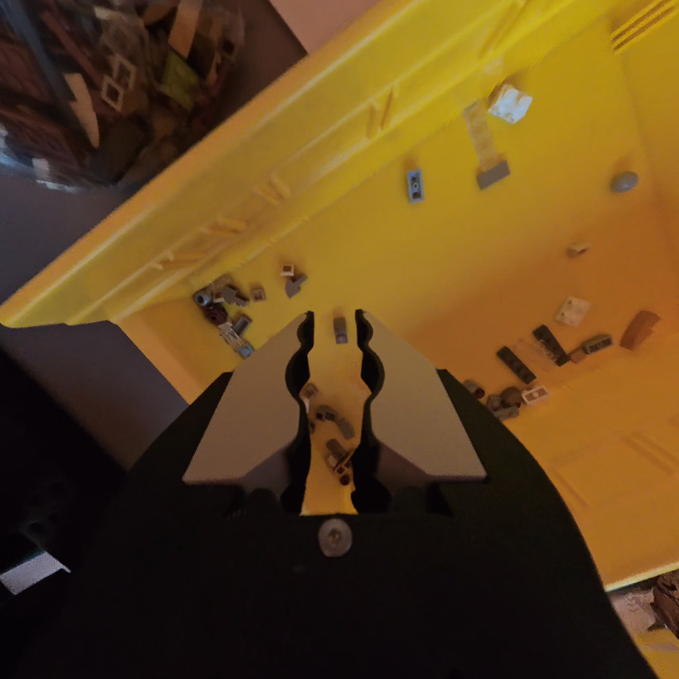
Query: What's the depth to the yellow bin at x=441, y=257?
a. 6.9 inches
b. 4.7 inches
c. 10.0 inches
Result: a
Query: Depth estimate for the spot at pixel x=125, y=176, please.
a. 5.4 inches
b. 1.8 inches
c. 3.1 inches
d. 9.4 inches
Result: a
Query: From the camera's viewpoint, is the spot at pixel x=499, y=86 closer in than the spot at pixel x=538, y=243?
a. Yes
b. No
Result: a
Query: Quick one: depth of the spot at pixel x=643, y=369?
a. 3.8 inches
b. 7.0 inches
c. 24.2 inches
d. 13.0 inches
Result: b
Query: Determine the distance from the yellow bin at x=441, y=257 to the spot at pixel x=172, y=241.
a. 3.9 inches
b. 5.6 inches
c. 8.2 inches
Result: b
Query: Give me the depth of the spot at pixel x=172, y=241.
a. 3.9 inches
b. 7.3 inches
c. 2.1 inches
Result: a
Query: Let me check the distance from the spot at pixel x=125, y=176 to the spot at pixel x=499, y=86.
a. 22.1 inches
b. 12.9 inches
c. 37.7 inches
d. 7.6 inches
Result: d
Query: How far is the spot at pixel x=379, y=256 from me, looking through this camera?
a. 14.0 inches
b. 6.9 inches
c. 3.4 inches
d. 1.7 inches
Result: b
